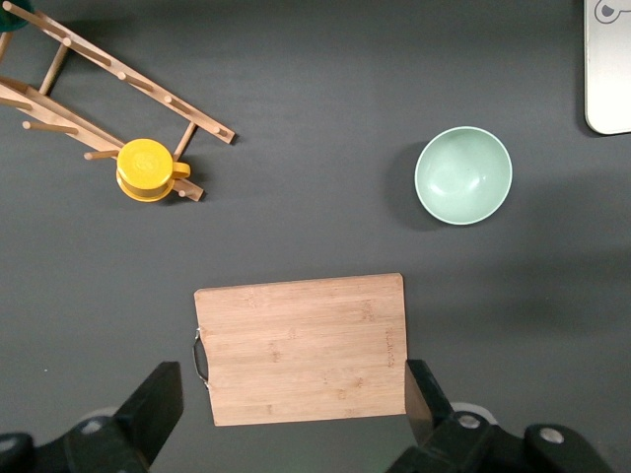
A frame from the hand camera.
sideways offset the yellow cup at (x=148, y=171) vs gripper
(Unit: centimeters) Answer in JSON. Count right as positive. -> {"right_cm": -20.8}
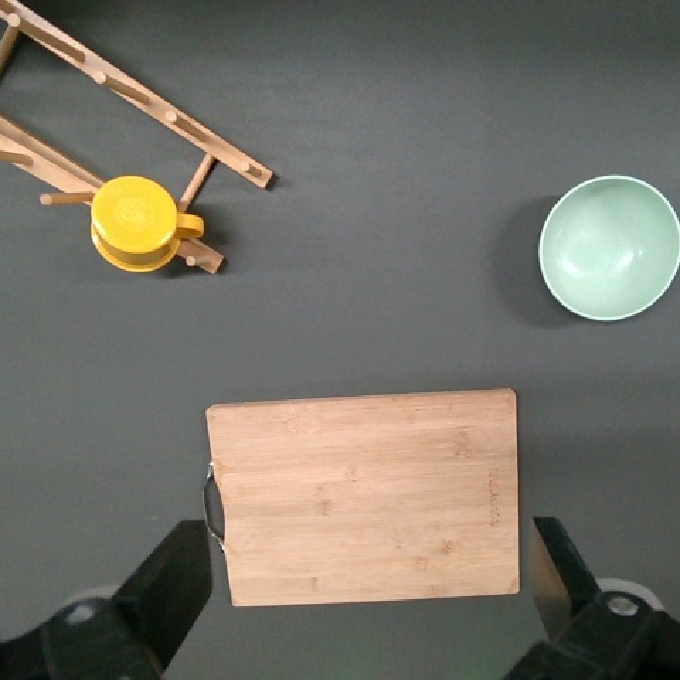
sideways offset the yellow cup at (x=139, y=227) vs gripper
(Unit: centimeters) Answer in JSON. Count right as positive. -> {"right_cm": -21.5}
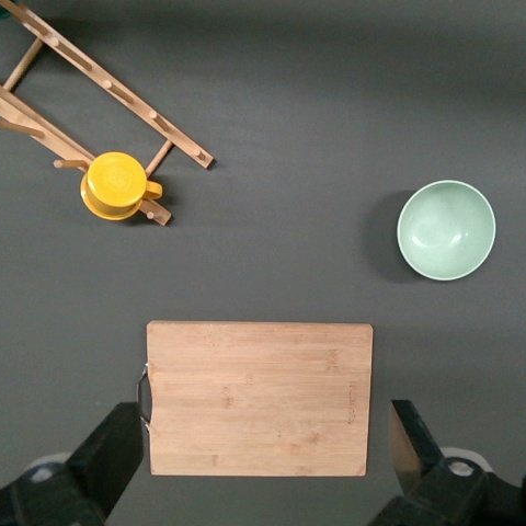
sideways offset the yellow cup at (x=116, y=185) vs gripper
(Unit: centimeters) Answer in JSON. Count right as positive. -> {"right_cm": -19.9}
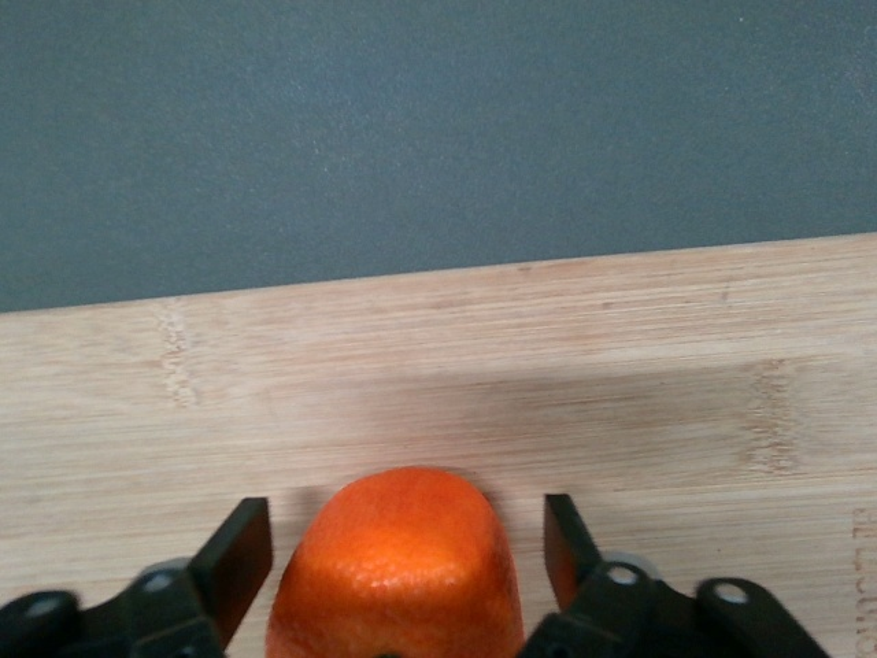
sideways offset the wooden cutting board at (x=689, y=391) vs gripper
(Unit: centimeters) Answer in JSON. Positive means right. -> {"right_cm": 8.7}
